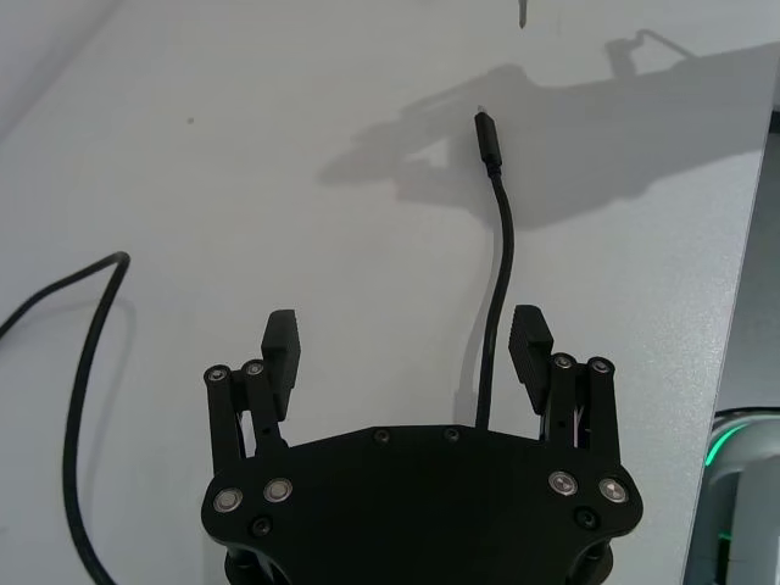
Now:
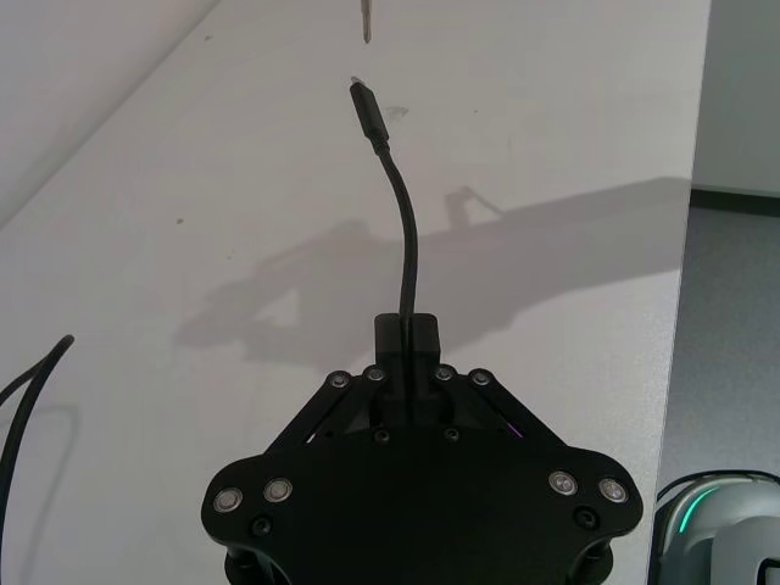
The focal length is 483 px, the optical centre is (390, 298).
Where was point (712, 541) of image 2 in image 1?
[739, 475]
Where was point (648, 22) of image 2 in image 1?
out of view
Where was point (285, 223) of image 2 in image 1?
[302, 119]
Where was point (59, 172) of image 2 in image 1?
[62, 74]
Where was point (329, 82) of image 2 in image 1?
out of view
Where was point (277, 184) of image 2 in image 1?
[293, 78]
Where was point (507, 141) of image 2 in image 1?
[555, 20]
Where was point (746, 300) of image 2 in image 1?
out of view
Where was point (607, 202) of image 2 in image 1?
[673, 86]
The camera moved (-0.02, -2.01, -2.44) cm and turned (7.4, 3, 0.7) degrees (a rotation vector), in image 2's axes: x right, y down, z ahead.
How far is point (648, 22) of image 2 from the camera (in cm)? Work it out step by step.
Match in image 1: out of view, so can't triangulate
Depth ≈ 37.3 cm
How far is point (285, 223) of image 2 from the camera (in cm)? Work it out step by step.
Match in image 1: (302, 119)
Lens distortion: small
Corrected for the turn = (302, 119) rotated by (-7.4, -3, -0.7) degrees = (278, 187)
Disparity in y = 187 - 223 = -36 px
Pixels from centre = 187 - 298 = -111 px
Depth = (focal length · move down - pixels from centre · move ahead) / disparity = (483 · (-2.01) - (-111) · (-2.44)) / (-36) = (-970.83 - 270.84) / (-36) = -1241.67 / (-36) = 34.5 cm
